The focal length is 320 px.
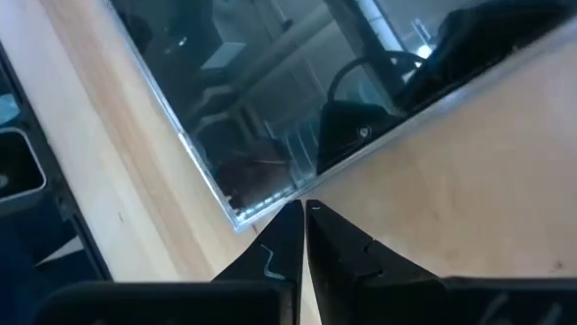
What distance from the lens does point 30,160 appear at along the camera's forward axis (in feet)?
0.636

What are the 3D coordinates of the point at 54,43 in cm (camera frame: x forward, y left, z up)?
(17.3, 13.0, 6.6)

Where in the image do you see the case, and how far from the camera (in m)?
(246, 212), 0.135 m

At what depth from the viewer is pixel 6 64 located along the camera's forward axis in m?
0.208

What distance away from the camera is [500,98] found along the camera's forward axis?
8.2 cm

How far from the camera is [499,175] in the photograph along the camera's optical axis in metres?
0.074

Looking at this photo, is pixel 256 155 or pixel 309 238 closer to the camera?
pixel 309 238

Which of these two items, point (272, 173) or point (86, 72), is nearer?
point (272, 173)

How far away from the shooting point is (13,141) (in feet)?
0.629

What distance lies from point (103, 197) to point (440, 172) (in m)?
0.177

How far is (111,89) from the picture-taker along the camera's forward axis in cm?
15.5

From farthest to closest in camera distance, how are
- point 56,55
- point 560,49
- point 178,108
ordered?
point 56,55 → point 178,108 → point 560,49

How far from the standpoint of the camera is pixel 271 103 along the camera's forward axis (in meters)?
0.121

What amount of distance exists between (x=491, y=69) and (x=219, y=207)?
0.110m

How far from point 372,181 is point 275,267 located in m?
0.050

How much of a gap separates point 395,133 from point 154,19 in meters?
0.113

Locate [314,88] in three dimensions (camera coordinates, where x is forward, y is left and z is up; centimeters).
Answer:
(11.1, -0.9, 2.5)

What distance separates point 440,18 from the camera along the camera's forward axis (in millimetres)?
89
